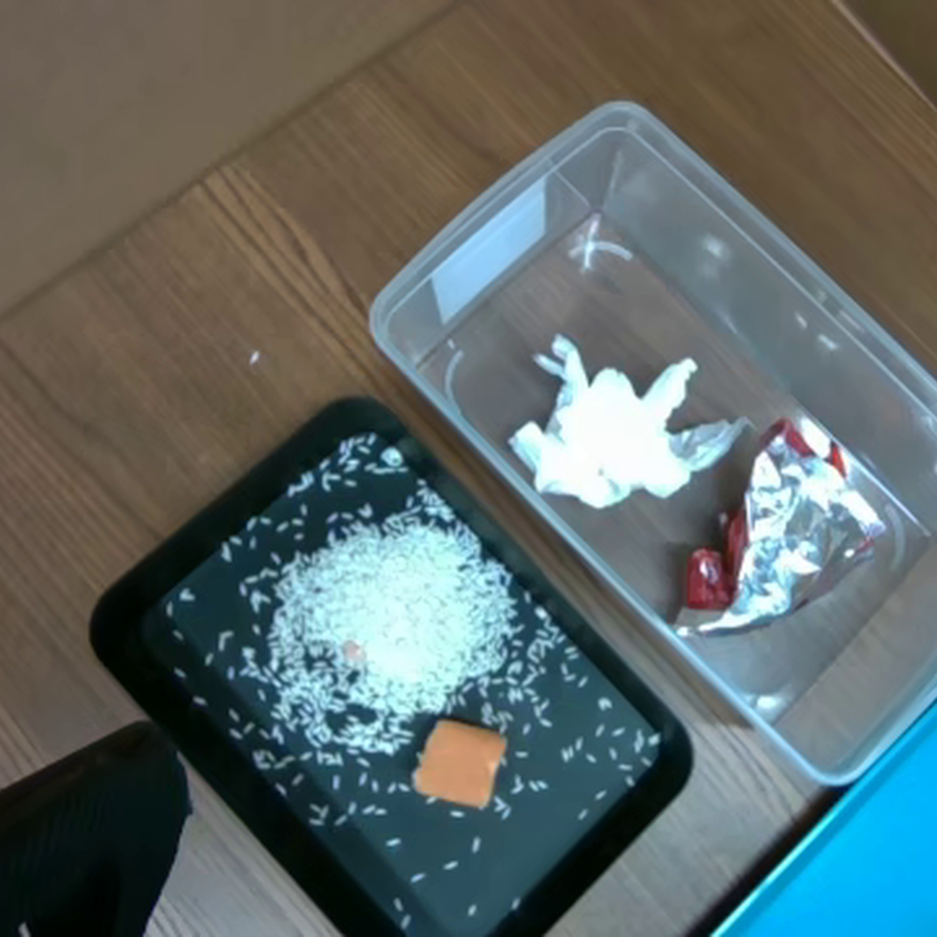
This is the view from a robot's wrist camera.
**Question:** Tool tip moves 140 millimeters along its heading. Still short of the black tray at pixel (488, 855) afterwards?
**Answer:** Yep

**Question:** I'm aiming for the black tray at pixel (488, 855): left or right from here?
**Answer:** Left

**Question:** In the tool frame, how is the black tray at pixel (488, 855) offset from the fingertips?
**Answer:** 51 millimeters to the left, 306 millimeters down, 240 millimeters forward

